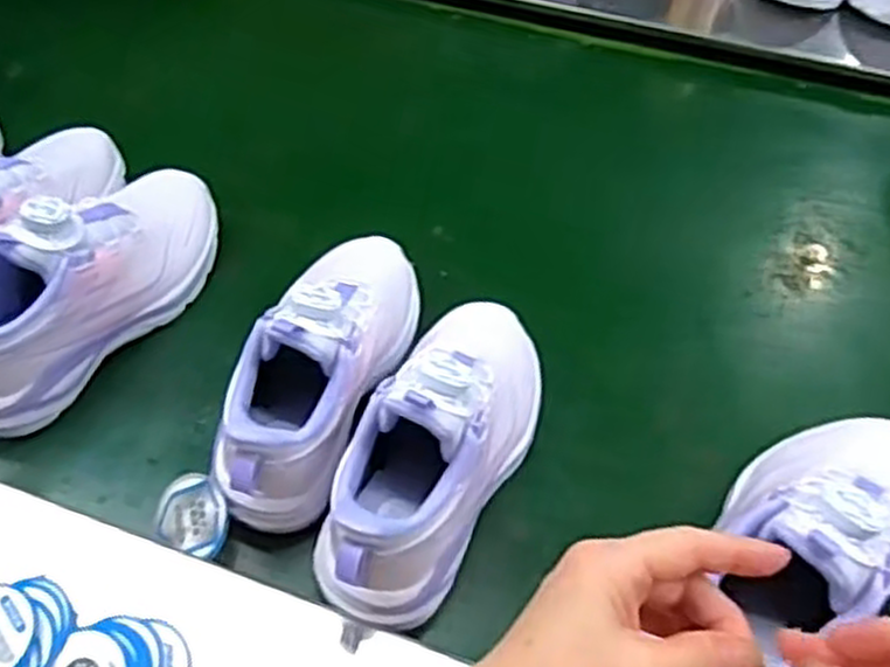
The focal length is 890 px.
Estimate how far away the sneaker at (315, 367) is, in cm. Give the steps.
Opposite edges: (384, 236), (235, 520)
True span across the view ≈ 19.4 cm
Apparent span = sqrt((384 - 235)^2 + (520 - 236)^2) = 321 px
Distance = focal length * true span / apparent span = 890 * 19.4 / 321 = 53.8 cm
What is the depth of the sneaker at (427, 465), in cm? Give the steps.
Opposite edges: (513, 311), (342, 613)
True span across the view ≈ 19.3 cm
Apparent span = sqrt((513 - 342)^2 + (613 - 311)^2) = 347 px
Distance = focal length * true span / apparent span = 890 * 19.3 / 347 = 49.5 cm
